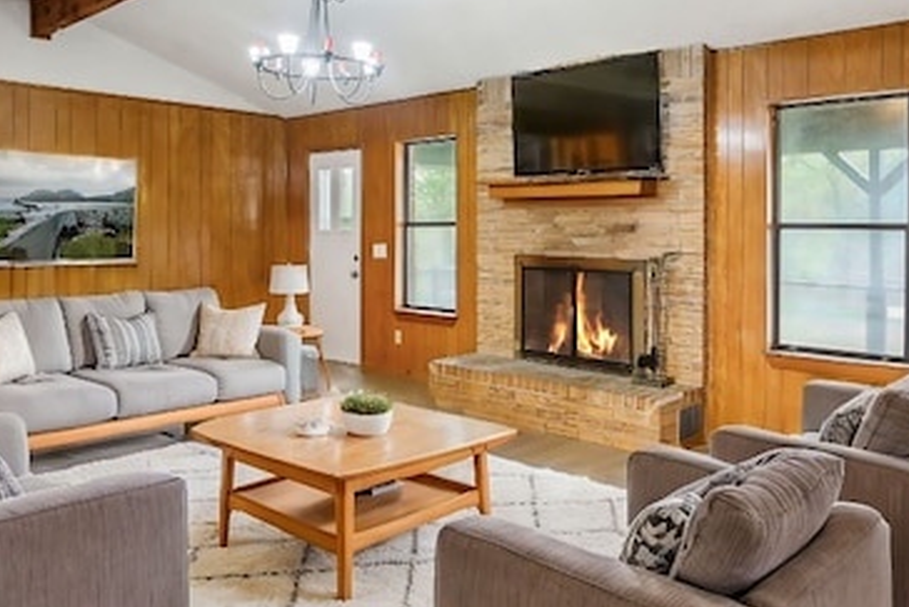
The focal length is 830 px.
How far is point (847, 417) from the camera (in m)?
2.534
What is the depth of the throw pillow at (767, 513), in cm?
155.5
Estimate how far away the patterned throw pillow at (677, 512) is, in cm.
168.8
